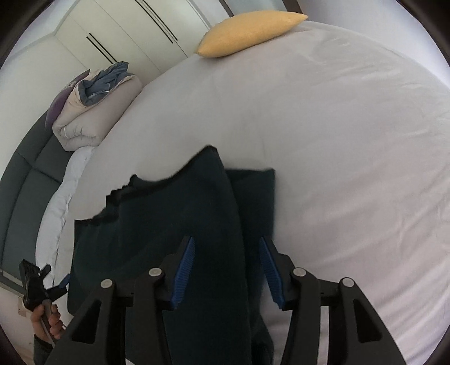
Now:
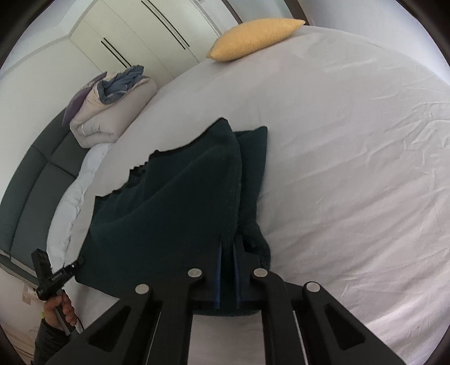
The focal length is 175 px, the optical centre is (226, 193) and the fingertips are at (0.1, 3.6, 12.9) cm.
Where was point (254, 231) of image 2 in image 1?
[258, 328]
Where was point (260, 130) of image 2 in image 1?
[265, 175]
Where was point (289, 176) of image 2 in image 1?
[304, 256]
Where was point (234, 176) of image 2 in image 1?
[234, 256]
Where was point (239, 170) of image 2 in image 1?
[239, 246]
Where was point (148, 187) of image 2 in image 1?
[125, 236]
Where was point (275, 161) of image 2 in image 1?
[287, 226]
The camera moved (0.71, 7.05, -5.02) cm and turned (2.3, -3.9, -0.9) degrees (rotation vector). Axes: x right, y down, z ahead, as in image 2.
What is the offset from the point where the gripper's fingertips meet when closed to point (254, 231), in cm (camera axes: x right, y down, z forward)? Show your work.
Match in image 1: (258, 328)
Lens distortion: too large to triangulate
Estimated depth: about 13.8 cm
Right of the camera = (x - centre x) * depth / focal length = (254 - 226) * 13.8 / 175 = 2.2 cm
Down from the camera = (y - centre y) * depth / focal length = (231 - 193) * 13.8 / 175 = 3.0 cm
Offset = (right, down, depth) - fingertips = (2.2, 3.0, 13.8) - (0.1, 3.6, 12.9) = (2.1, -0.6, 0.9) cm
Between the fingers? maybe
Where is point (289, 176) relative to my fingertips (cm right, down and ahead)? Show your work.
Match in image 1: (304, 256)
Lens distortion: too large to triangulate
Estimated depth: about 16.3 cm
Right of the camera: about 6.2 cm
Down from the camera: about -1.7 cm
Offset = (right, down, depth) - fingertips = (6.2, -1.7, 16.3) - (0.1, 3.6, 12.9) = (6.1, -5.3, 3.4) cm
Between the fingers? no
